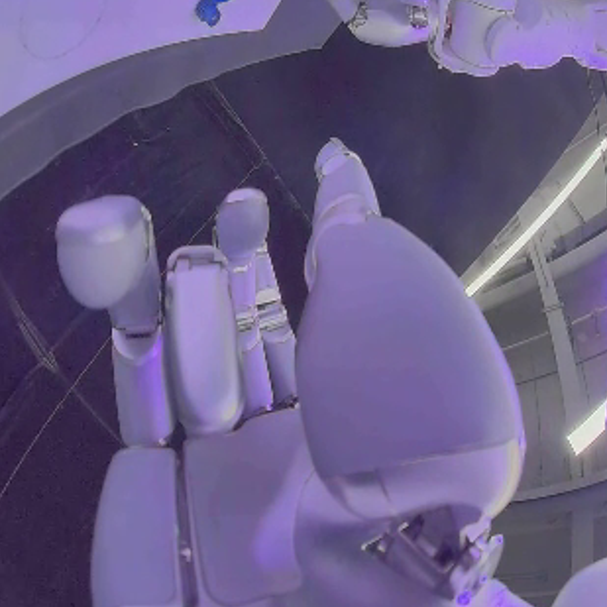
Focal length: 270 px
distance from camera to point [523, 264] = 94.7 inches.
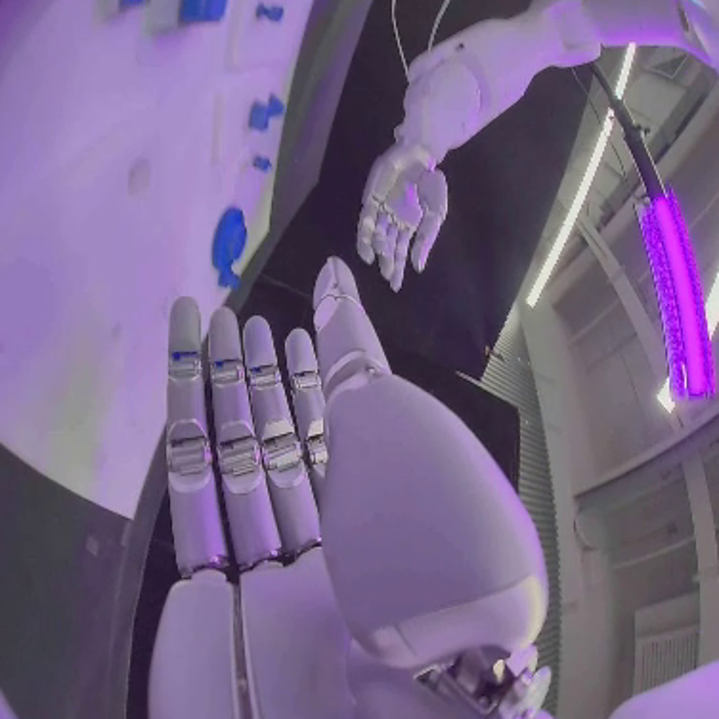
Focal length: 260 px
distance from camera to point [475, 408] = 45.1 inches.
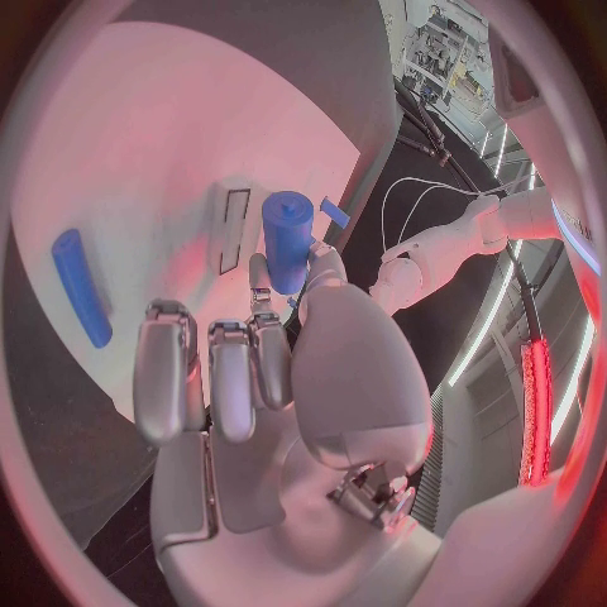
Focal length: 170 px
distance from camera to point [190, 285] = 4.6 inches.
